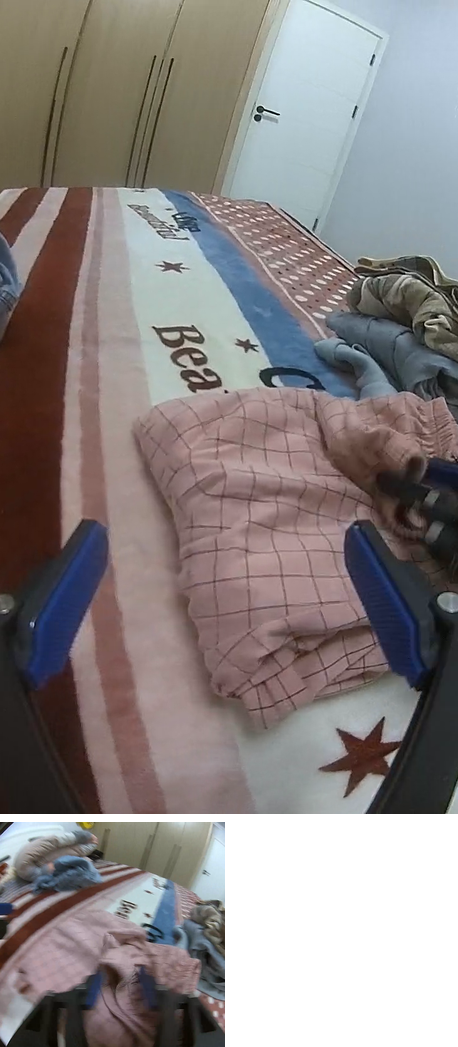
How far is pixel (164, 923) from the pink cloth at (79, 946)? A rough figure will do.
Around 0.26 m.
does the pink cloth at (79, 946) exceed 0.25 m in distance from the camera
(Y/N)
N
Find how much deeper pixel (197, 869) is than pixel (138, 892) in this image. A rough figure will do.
Depth difference is 0.62 m.
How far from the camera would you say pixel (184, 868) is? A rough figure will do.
It's roughly 1.20 m from the lens.
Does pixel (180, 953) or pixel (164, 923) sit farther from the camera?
Pixel (164, 923), I'd say.
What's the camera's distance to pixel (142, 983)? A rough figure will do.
Depth: 0.09 m.
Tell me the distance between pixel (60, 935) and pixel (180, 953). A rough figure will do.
About 0.23 m apart.
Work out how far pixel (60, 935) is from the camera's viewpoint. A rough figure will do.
Roughly 0.21 m.
